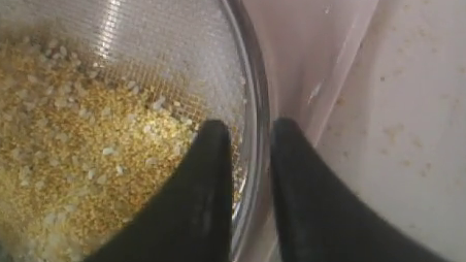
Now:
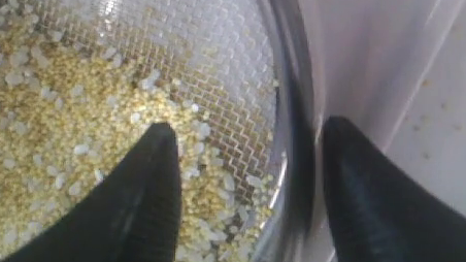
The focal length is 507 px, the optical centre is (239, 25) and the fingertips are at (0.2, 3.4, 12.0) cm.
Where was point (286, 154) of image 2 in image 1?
[252, 150]
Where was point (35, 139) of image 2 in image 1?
[74, 145]
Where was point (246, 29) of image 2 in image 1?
[227, 65]
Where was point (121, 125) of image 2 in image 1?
[137, 134]
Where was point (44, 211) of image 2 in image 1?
[79, 196]
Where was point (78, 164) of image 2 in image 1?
[105, 162]
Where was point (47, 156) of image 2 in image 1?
[82, 157]
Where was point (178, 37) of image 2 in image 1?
[180, 72]
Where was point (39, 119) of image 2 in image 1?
[77, 131]
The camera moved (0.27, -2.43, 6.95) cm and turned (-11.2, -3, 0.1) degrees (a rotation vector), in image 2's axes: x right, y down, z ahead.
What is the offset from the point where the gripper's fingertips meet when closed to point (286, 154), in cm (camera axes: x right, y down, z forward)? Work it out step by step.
Match in image 1: (252, 150)
Lens distortion: small
Without the rotation = (252, 150) rotated by (11.2, 3, -0.1) degrees = (278, 49)
Shift in y = 49 - 154 = -105 px
Pixels from centre = 49 - 25 = 24 px
Depth = (focal length * move down - pixels from centre * move ahead) / shift = (507 * (-2.43) - 24 * 6.95) / (-105) = (-1232.01 - 166.8) / (-105) = -1398.81 / (-105) = 13.3 cm
Right of the camera = (x - centre x) * depth / focal length = (286 - 239) * 13.3 / 507 = 1.2 cm
Down from the camera = (y - centre y) * depth / focal length = (154 - 25) * 13.3 / 507 = 3.4 cm
Offset = (right, down, depth) - fingertips = (1.2, 3.4, 13.3) - (0.2, 3.4, 12.0) = (1.0, 0.0, 1.3) cm
Would the fingertips close on that exact spot? maybe
